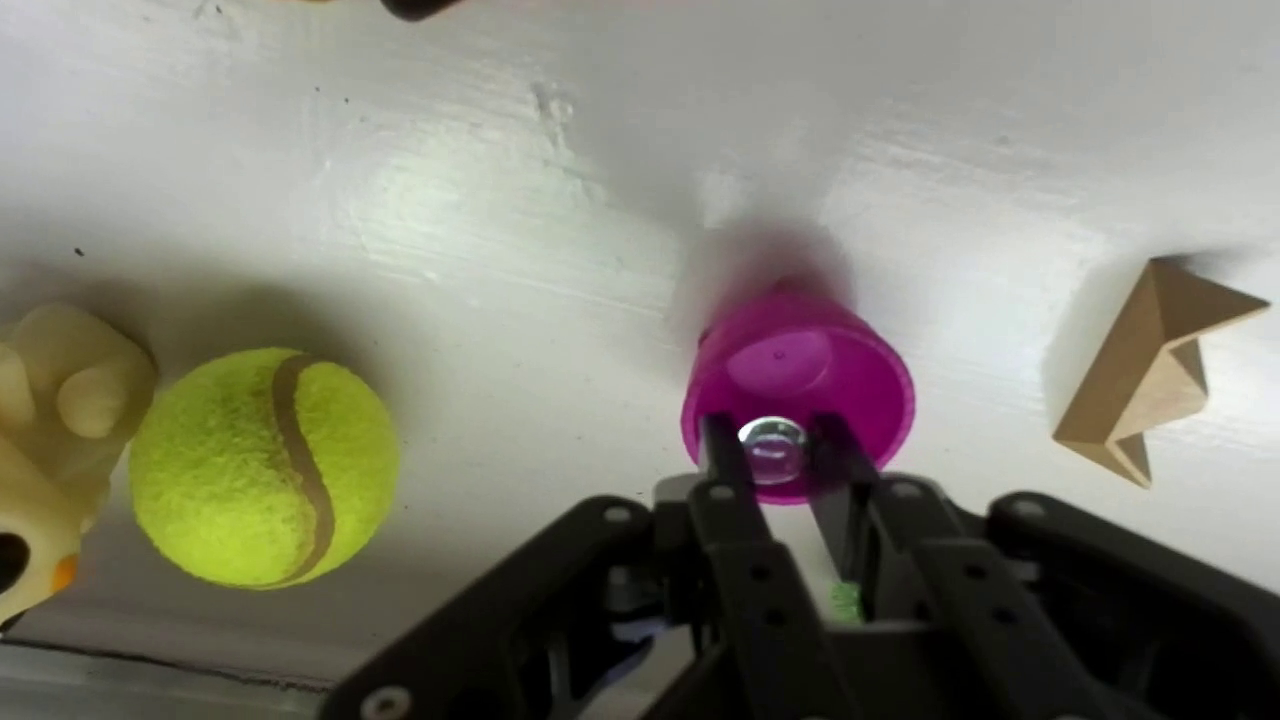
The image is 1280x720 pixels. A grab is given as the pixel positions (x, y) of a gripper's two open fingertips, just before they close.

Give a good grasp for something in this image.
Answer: [[174, 315], [374, 558]]

